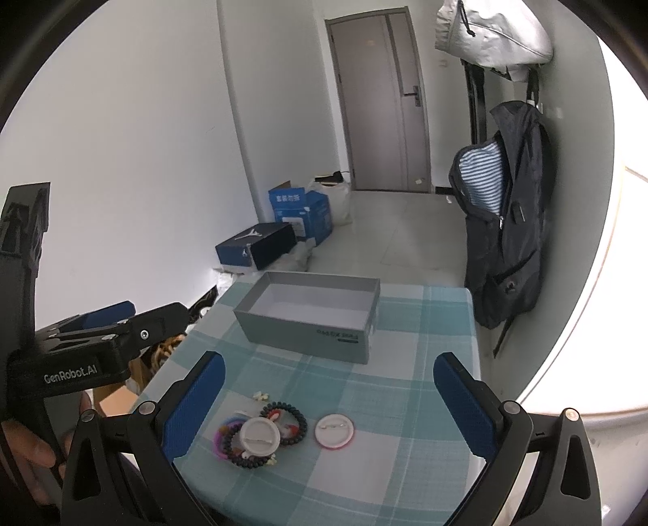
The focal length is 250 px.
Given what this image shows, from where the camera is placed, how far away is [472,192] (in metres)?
0.364

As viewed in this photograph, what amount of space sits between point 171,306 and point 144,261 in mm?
989

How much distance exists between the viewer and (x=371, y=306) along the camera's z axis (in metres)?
0.293

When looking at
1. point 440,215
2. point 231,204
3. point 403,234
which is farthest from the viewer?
point 440,215

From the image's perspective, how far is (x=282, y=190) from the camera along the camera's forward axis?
1.414 meters

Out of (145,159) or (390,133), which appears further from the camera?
(390,133)

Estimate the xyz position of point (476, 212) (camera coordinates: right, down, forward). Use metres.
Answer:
(0.259, -0.122, 0.379)

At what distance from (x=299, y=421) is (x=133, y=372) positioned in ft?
2.513

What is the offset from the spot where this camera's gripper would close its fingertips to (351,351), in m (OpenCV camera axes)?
(0.023, 0.047, 0.158)

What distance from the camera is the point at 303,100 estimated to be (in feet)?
5.404

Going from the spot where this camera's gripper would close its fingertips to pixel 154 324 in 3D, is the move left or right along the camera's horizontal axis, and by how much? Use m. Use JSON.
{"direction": "left", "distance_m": 0.098}

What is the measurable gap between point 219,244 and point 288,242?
0.367m

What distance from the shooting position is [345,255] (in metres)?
1.412

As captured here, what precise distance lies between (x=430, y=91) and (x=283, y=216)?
1.785 metres

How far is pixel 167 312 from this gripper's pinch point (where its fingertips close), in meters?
0.098

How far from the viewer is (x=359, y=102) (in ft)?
6.553

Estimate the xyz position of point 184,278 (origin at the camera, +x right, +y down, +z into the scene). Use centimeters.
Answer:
(-69.0, -1.1, 102.8)

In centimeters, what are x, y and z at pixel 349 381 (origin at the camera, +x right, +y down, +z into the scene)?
(2.2, 12.0, 28.0)

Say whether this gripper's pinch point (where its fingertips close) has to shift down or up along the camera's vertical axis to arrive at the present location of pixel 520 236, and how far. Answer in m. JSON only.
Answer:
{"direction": "up", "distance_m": 0.117}

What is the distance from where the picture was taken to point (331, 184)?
1.562 meters

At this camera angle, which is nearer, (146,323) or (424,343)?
(146,323)

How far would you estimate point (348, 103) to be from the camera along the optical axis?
204.2cm

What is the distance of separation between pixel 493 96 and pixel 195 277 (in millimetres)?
1522

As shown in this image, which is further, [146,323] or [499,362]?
[499,362]

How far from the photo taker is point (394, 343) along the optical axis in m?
0.315

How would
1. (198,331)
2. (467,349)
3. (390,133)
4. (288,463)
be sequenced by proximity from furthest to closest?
1. (390,133)
2. (198,331)
3. (467,349)
4. (288,463)

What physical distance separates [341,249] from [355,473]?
134.8 cm
